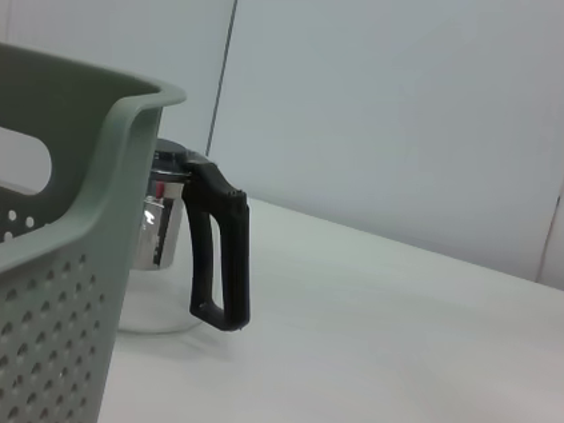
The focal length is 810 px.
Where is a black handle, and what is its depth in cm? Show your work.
Location: (210, 196)
Edges: (215, 164), (217, 328)
Span in the image = sqrt((217 - 215)**2 + (328 - 164)**2) = 164 px
Physical span ~ 10.6 cm
Depth = focal length * physical span / span in the image = 810 * 10.6 / 164 = 52.4 cm
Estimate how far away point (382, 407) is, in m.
0.503
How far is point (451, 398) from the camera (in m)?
0.533
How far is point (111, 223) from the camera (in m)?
0.268
